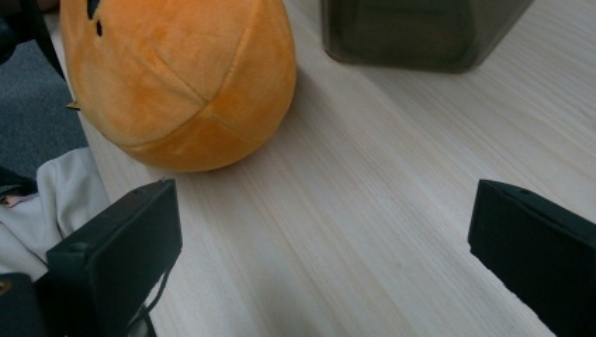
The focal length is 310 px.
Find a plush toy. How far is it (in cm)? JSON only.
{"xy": [179, 77], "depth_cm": 11.3}
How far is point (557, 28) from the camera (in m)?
0.25
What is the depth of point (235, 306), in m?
0.16
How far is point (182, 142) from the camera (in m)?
0.13
